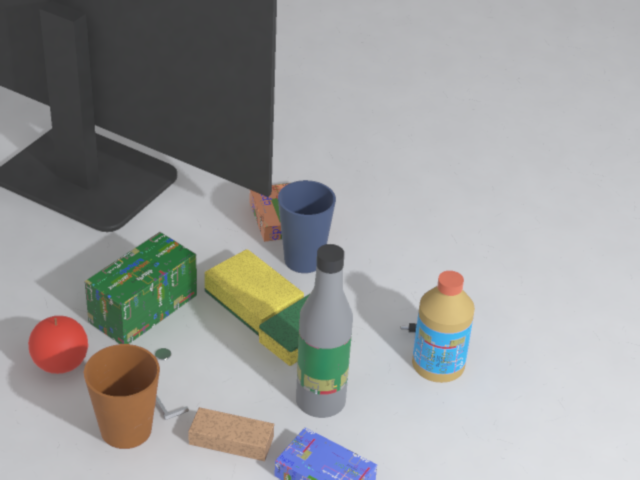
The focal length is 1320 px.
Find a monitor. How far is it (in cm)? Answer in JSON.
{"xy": [140, 93], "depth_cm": 171.3}
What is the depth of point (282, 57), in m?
2.14
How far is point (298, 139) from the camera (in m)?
1.97
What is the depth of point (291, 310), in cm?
164.4
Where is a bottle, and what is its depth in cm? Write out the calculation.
Pixel: (443, 330)
Edge pixels: (417, 322), (470, 330)
Size in pixels = √((470 - 417)² + (330 - 322)²) = 54 px
Real size ≈ 6.2 cm
Depth = focal length · real size / size in pixels = 1320 · 6.2 / 54 = 151.6 cm
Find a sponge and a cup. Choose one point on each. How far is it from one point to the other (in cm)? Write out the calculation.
Sponge: at (250, 289), depth ≈ 166.4 cm
Cup: at (305, 222), depth ≈ 167.4 cm
Offset in the image plane ≈ 10.9 cm
Depth offset = 167.4 - 166.4 = 1.0 cm
Distance = √(offset in the image plane² + depth offset²) = √(10.9² + 1.0²) = 10.9 cm
